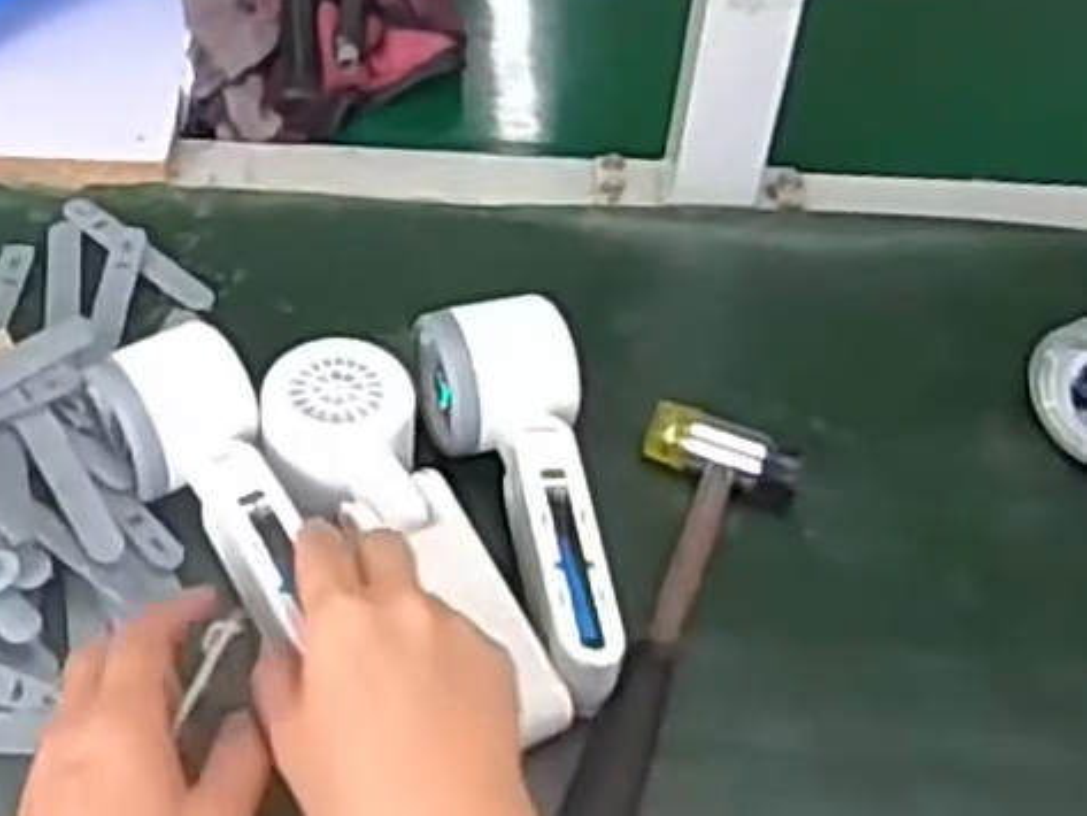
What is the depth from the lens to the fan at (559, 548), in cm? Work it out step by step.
Opposite edges: (511, 296), (583, 716)
Real size across the view ≈ 15.8 cm
Size in pixels = √((583 - 511)² + (716 - 296)²) = 426 px
Focal length ≈ 1500 px
Depth = focal length · real size / size in pixels = 1500 · 15.8 / 426 = 55.6 cm
